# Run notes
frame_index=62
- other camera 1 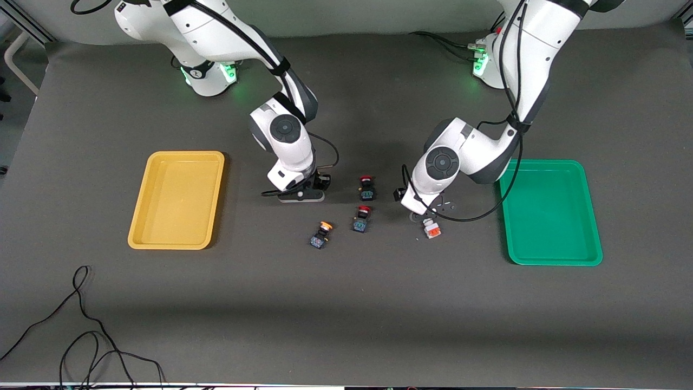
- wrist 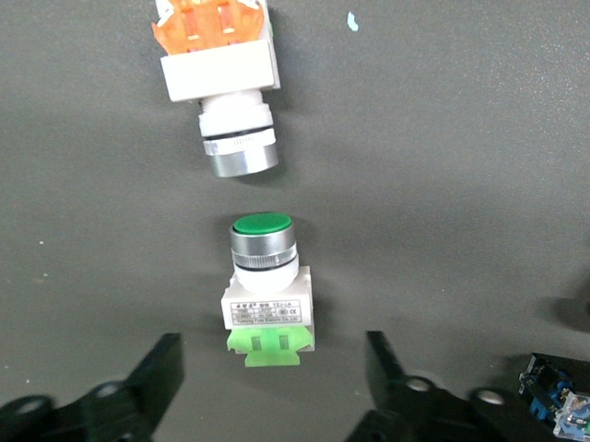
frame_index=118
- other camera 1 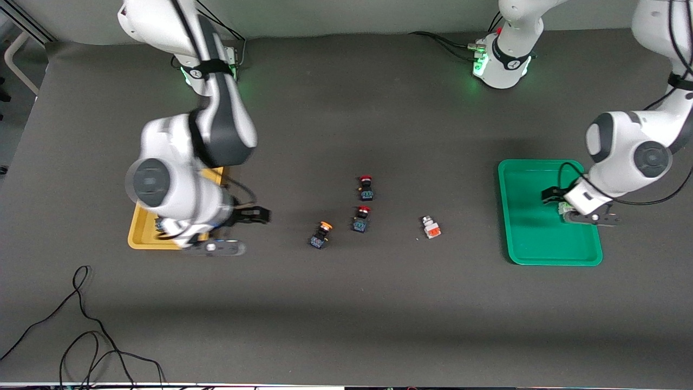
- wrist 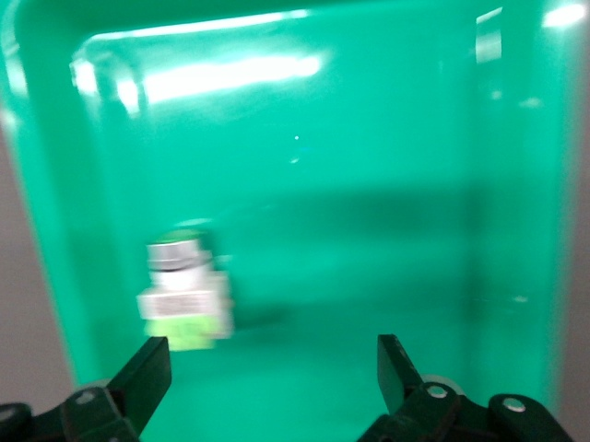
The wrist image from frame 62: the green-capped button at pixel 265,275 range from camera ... 6.1 inches
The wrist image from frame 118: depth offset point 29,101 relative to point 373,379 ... -2.2 inches
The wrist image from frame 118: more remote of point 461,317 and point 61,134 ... point 461,317
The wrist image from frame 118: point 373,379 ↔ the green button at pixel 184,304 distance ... 5.1 inches
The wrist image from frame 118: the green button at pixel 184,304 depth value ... 7.6 inches
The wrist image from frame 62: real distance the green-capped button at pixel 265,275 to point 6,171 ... 5.1 inches
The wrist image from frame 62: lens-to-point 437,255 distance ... 6.7 inches
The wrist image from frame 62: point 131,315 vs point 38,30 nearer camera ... point 38,30
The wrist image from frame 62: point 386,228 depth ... 6.5 inches
